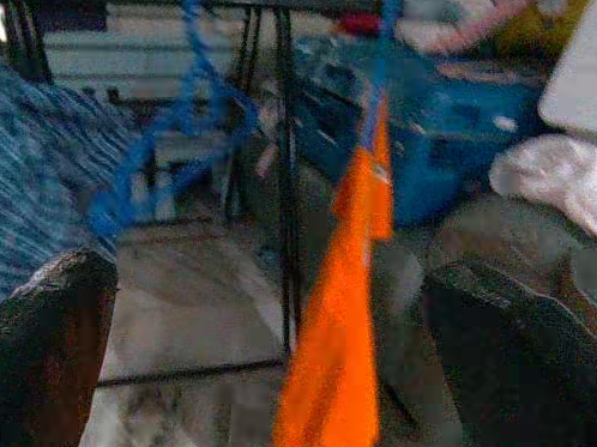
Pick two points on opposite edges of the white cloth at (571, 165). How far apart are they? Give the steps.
Real size ≈ 9.1 cm
Edges: (553, 205), (583, 141)
Size in the image = √((583 - 553)² + (205 - 141)²) = 71 px
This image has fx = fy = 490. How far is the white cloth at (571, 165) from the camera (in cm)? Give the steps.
Distance from the camera = focal length · real size / size in the image = 490 · 9.1 / 71 = 62.8 cm
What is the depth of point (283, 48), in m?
0.945
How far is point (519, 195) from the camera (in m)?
0.683
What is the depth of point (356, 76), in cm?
86.7
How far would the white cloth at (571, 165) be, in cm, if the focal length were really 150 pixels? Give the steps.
Distance from the camera = focal length · real size / size in the image = 150 · 9.1 / 71 = 19.2 cm
